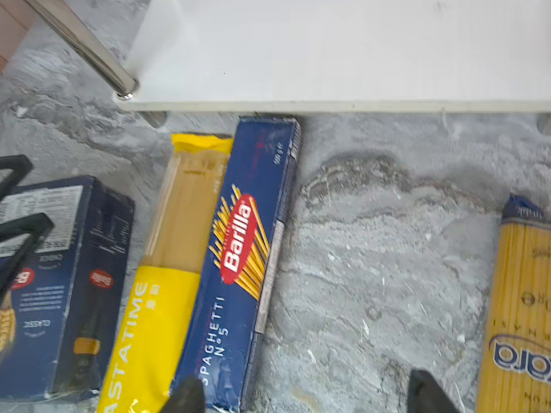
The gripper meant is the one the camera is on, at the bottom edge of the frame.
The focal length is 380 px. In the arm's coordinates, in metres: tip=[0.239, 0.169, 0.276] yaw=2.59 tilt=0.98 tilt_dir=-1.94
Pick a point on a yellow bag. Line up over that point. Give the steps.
Yellow bag: pixel (149, 340)
Going straight down, the gripper lands at: (380, 389)
Error right in the picture ~ -0.205 m
Error up in the picture ~ 0.041 m
Picture right, in the arm's axes = (cos(yaw), sin(yaw)) = (cos(2.59), sin(2.59)) = (-0.852, 0.524)
Picture up, in the arm's axes = (-sin(yaw), cos(yaw)) = (-0.524, -0.852)
Move = error right * picture right + error up * picture up = -0.205 * (-0.852, 0.524) + 0.041 * (-0.524, -0.852) = (0.153, -0.142) m
Target = tip + move = (0.239, 0.169) + (0.153, -0.142) = (0.392, 0.027) m
Length of the move = sqrt(0.153**2 + (-0.142)**2) = 0.209 m
Lined up to begin with (within 0.02 m)? 0.209 >= 0.02, so no
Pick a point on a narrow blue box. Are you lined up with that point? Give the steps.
Narrow blue box: pixel (260, 178)
Going straight down, the gripper lands at: (380, 389)
Error right in the picture ~ -0.098 m
Error up in the picture ~ 0.180 m
Picture right, in the arm's axes = (cos(yaw), sin(yaw)) = (cos(2.59), sin(2.59)) = (-0.852, 0.524)
Picture up, in the arm's axes = (-sin(yaw), cos(yaw)) = (-0.524, -0.852)
Move = error right * picture right + error up * picture up = -0.098 * (-0.852, 0.524) + 0.180 * (-0.524, -0.852) = (-0.011, -0.205) m
Target = tip + move = (0.239, 0.169) + (-0.011, -0.205) = (0.228, -0.036) m
Length of the move = sqrt((-0.011)**2 + (-0.205)**2) = 0.205 m
Lined up (within 0.02 m)? 0.205 >= 0.02, so no
